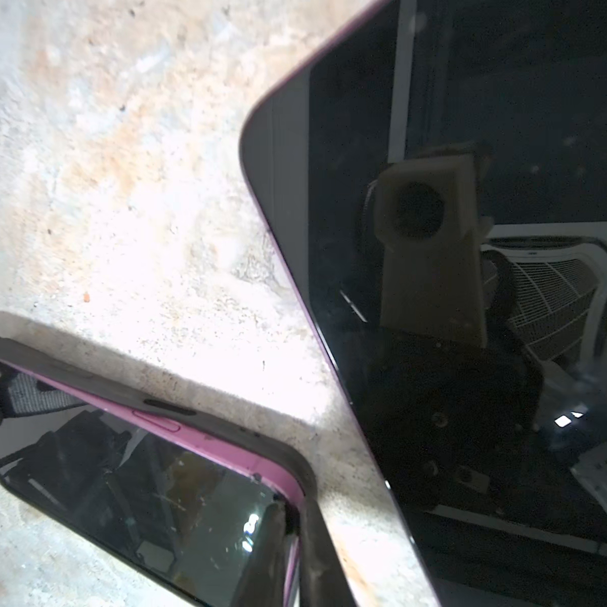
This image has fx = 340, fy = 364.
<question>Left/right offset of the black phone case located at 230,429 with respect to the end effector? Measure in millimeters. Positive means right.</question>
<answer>-16</answer>
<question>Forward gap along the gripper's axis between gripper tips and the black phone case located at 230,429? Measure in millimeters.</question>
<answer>22</answer>
